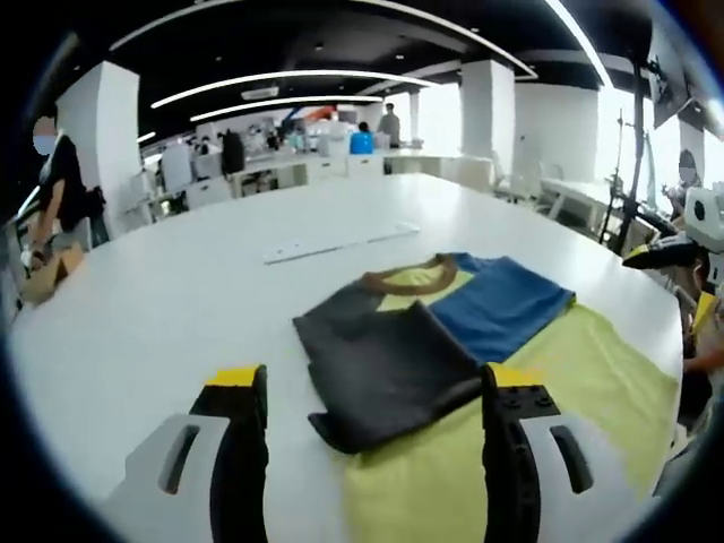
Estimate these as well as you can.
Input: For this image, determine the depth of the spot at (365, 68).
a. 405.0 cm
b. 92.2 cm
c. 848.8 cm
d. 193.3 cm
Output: a
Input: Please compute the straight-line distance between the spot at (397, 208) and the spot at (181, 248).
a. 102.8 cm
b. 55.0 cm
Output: b
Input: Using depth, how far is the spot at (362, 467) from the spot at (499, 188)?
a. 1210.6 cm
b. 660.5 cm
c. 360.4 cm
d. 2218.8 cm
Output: c
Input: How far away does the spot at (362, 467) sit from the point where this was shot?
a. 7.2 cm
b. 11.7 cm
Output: b
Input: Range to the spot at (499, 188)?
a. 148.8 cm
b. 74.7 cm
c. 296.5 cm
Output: c
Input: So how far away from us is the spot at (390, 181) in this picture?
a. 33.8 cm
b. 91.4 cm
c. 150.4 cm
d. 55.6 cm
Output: b
